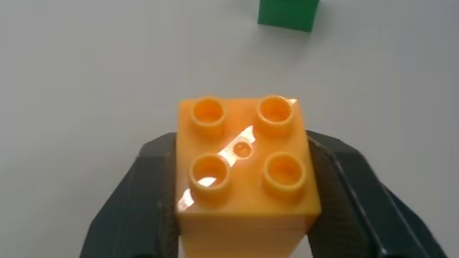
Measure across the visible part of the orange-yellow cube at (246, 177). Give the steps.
True size ≈ 3.1 cm
Opposite edges: (176, 177), (314, 177)
Size in the image = 314 − 176 = 138 px
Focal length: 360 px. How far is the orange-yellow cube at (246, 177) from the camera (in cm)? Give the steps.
Depth = focal length × true size / size in the image = 360 × 3.1 / 138 = 8.1 cm
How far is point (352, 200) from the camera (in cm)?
6.6
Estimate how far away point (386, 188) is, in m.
0.067
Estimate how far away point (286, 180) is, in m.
0.081
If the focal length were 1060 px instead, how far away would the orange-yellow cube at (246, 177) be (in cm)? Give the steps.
Depth = focal length × true size / size in the image = 1060 × 3.1 / 138 = 23.8 cm
